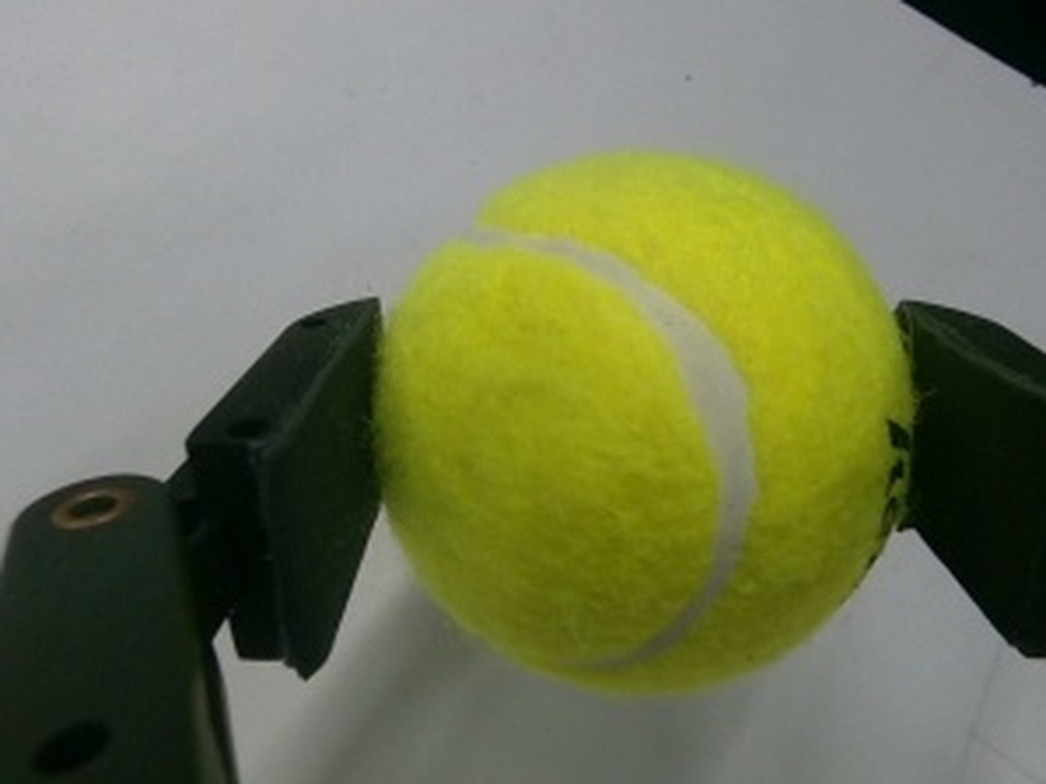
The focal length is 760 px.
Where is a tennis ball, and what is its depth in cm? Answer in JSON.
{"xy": [645, 386], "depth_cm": 7.8}
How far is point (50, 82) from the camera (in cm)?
18.6
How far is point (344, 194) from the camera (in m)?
0.190
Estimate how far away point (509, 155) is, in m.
0.210
